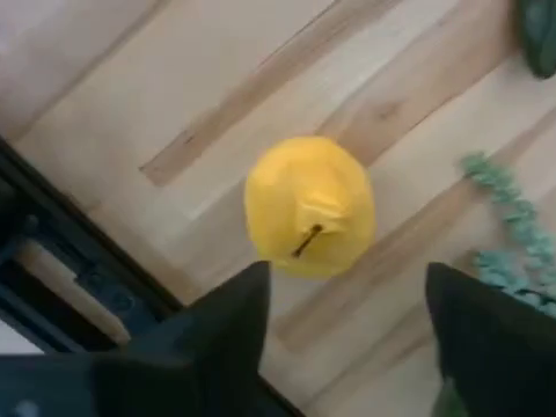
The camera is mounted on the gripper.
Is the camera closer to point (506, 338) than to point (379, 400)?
yes

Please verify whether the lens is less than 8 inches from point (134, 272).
no

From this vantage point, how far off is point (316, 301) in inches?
approximately 10.7 inches

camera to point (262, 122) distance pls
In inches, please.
approximately 9.9 inches

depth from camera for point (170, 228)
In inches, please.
approximately 10.6 inches

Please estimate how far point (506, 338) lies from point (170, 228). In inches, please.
approximately 9.3 inches

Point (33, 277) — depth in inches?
approximately 10.0 inches

